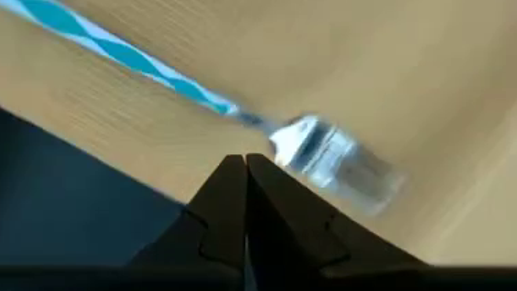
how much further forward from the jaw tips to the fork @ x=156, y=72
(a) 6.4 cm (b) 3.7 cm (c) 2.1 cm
(a)

